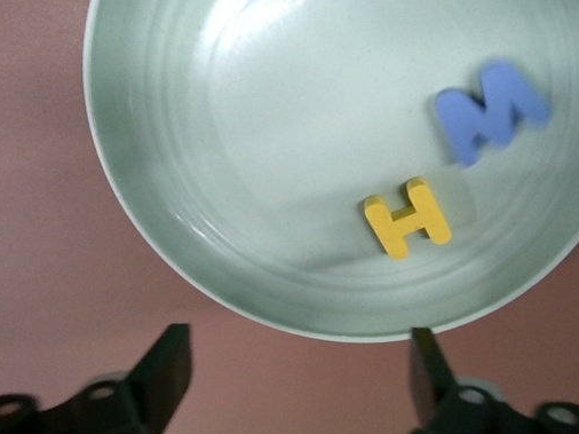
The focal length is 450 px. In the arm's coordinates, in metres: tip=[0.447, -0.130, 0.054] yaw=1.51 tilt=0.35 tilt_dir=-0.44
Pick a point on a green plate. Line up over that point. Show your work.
Green plate: pixel (189, 183)
Spot straight below the gripper: (322, 269)
Offset right in the image: about -0.060 m
Offset up in the image: about 0.044 m
Image right, in the arm's axes = (cos(yaw), sin(yaw)) = (cos(1.51), sin(1.51)) = (0.061, 0.998)
Image up, in the arm's axes = (-sin(yaw), cos(yaw)) = (-0.998, 0.061)
Move = offset right * image right + offset up * image up = -0.060 * (0.061, 0.998) + 0.044 * (-0.998, 0.061) = (-0.048, -0.057) m
Goal = tip + move = (0.447, -0.130) + (-0.048, -0.057) = (0.399, -0.187) m
Distance to move = sqrt((-0.048)^2 + (-0.057)^2) = 0.075 m
Lined up before moving (within 0.02 m)? 0.075 >= 0.02, so no
